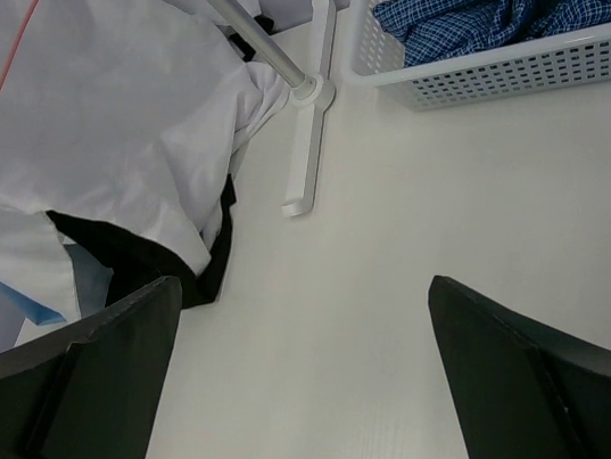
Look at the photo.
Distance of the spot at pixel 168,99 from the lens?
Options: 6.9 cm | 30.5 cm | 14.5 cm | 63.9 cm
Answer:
63.9 cm
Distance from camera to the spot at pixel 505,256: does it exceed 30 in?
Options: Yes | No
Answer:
No
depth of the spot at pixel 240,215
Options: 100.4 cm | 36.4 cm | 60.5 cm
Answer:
60.5 cm
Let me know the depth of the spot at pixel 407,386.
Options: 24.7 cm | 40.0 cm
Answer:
40.0 cm
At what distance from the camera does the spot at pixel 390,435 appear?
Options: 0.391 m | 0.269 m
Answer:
0.391 m
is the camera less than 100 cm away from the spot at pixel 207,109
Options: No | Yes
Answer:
Yes
